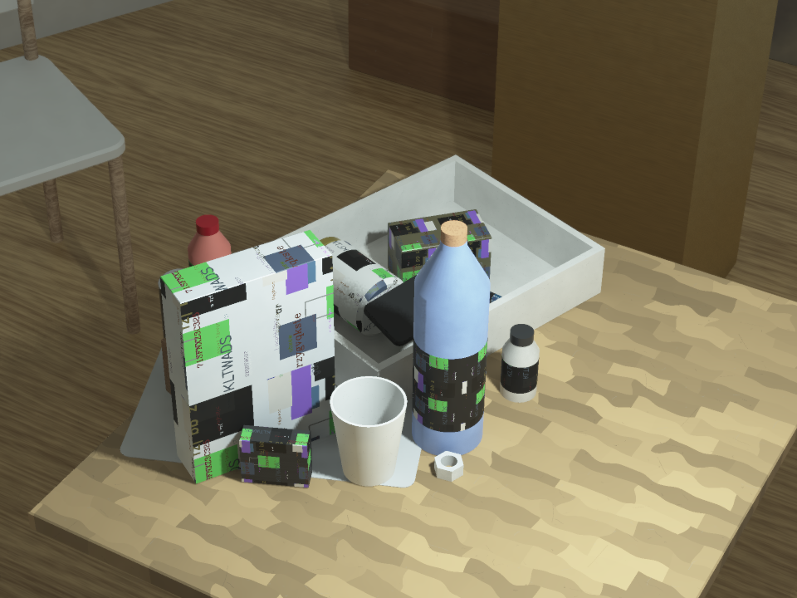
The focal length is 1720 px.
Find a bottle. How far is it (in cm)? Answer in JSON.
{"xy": [520, 365], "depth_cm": 213.7}
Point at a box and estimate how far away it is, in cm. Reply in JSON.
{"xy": [249, 348], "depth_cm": 197.3}
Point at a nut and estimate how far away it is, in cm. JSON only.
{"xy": [448, 461], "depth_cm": 207.8}
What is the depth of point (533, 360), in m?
2.139
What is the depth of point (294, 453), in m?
2.016
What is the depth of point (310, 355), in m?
2.028
